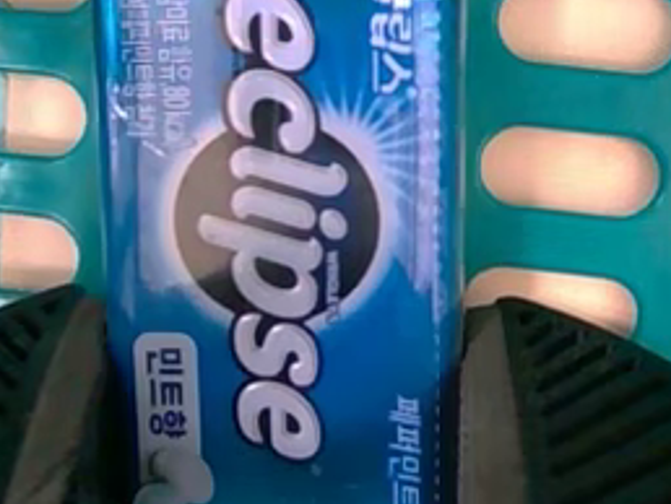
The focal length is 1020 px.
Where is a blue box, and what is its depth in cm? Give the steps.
Location: (279, 27)
Edge pixels: (109, 231), (457, 221)
Span in the image = sqrt((457 - 109)^2 + (231 - 221)^2) = 348 px
True span ≈ 3.7 cm
Distance from the camera = focal length * true span / span in the image = 1020 * 3.7 / 348 = 10.8 cm
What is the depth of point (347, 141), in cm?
10.6
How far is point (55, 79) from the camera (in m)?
0.127
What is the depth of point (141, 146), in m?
0.107
